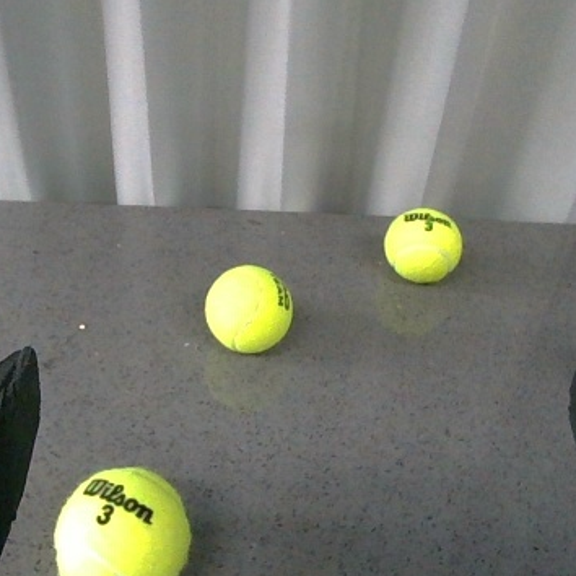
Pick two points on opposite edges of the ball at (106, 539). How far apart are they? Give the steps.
Physical size ≈ 6.6 cm
Edge pixels: (54, 539), (189, 539)
Apparent size = 189 − 54 = 135 px
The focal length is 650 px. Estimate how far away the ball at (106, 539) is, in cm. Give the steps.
Depth = focal length × physical size / apparent size = 650 × 6.6 / 135 = 31.8 cm
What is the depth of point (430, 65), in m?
0.619
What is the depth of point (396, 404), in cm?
46.8
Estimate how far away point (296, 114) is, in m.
0.643
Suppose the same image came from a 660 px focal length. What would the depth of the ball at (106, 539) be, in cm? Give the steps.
Depth = focal length × physical size / apparent size = 660 × 6.6 / 135 = 32.3 cm
